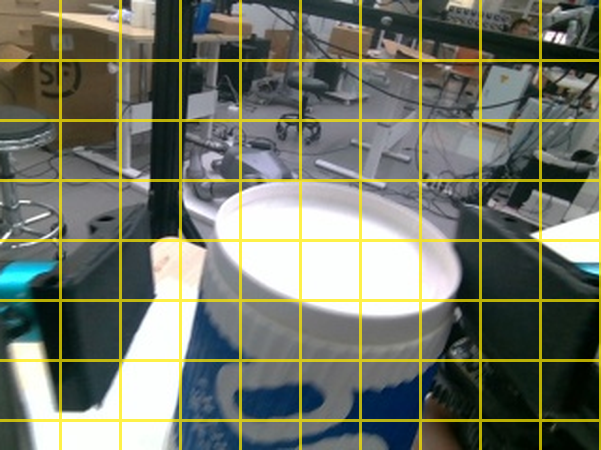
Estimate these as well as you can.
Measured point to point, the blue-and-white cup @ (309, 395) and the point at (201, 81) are 9.2ft apart.
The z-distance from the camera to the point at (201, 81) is 8.6ft.
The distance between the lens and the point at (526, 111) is 9.0ft.
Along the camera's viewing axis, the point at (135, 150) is 7.7ft out.
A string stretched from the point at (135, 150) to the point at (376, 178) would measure 5.2ft.
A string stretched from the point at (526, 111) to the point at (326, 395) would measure 10.3ft.
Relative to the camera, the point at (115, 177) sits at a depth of 6.9ft.
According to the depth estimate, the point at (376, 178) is 9.3ft from the camera.
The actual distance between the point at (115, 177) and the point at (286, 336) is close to 7.4ft.
